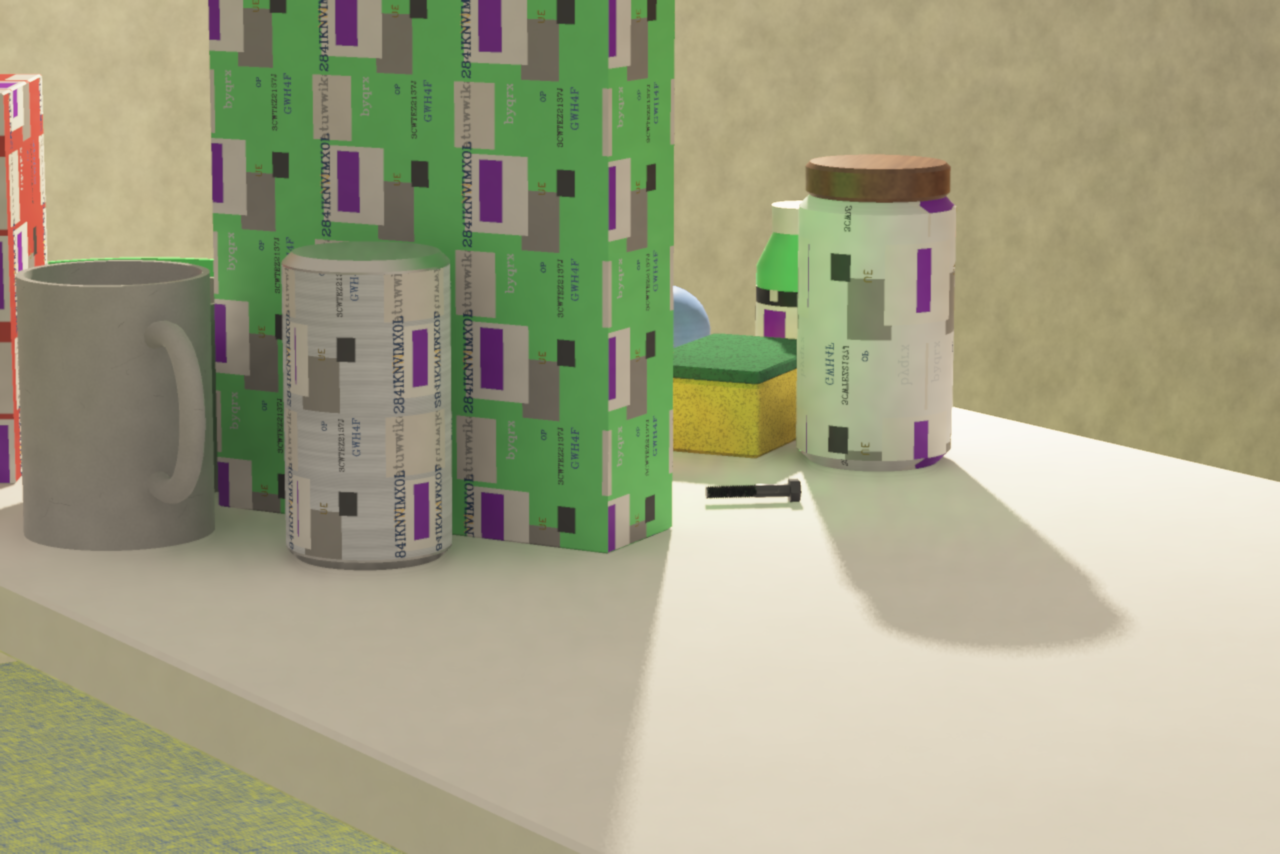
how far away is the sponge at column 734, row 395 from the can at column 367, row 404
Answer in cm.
I'd say 28 cm.
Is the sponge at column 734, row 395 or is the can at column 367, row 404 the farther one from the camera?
I think the sponge.
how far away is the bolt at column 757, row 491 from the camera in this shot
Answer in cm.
Roughly 144 cm.
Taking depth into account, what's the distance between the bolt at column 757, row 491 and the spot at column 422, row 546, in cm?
~18 cm
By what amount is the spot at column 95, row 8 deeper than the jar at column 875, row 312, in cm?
Around 308 cm deeper.
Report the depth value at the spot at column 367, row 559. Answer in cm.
131 cm from the camera.
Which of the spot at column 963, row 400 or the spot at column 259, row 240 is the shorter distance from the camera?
Closer: the spot at column 259, row 240
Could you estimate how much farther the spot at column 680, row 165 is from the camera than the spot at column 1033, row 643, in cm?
Roughly 392 cm.
